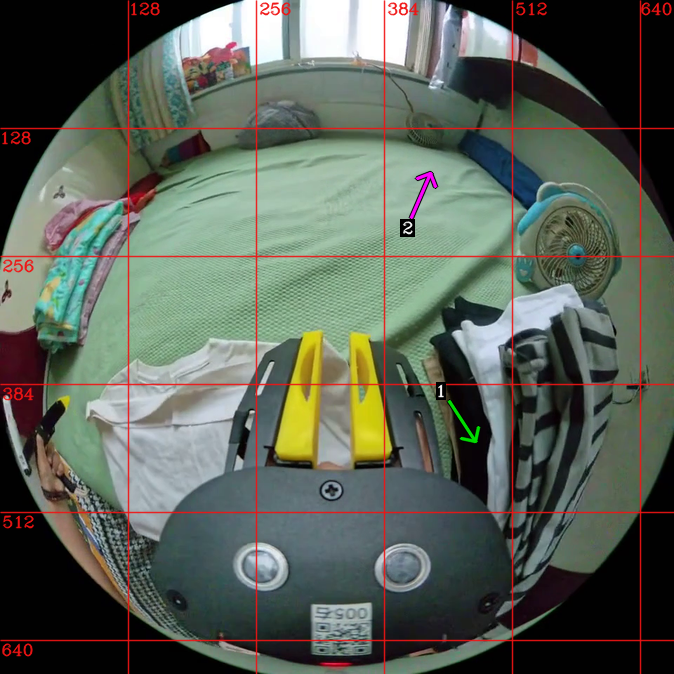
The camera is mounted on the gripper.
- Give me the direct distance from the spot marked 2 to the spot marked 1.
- 76.0 cm
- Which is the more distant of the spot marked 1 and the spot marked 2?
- The spot marked 2
